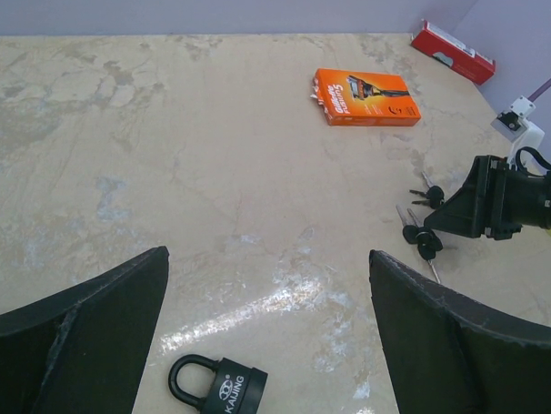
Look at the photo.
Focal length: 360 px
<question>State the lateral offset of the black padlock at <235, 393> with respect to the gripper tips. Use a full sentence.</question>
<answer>For the fingers to line up with the black padlock at <235, 393>, the hand should shift 38 millimetres left.</answer>
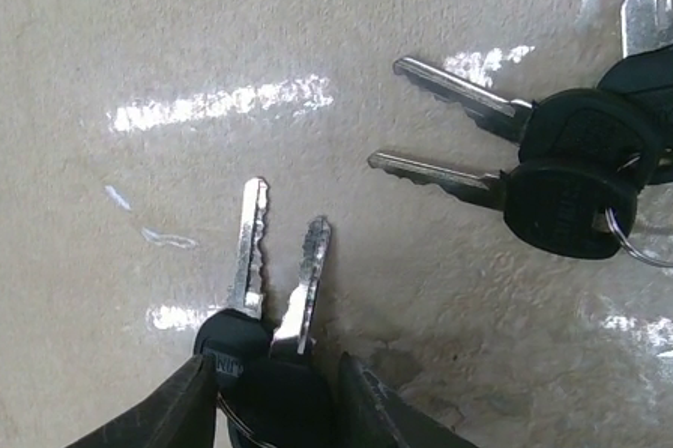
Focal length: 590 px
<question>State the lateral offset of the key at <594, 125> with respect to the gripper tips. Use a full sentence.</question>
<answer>For the fingers to line up with the key at <594, 125>, the hand should shift 58 millimetres right.</answer>
